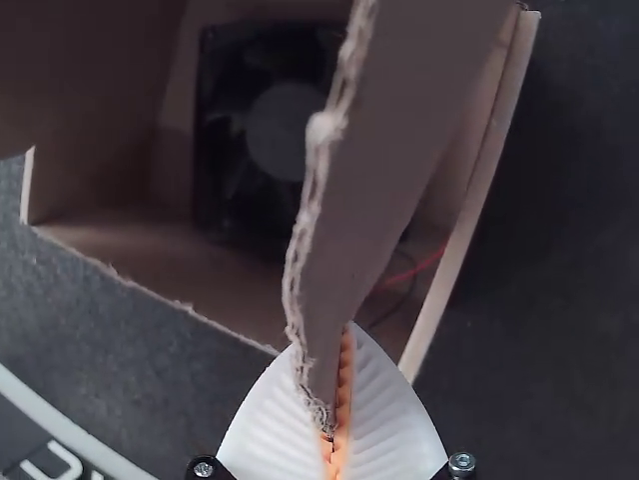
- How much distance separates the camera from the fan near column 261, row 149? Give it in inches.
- 8.8 in
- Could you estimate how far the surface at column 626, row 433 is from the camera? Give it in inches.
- 9.0 in
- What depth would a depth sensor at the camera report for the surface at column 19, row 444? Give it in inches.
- 14.9 in
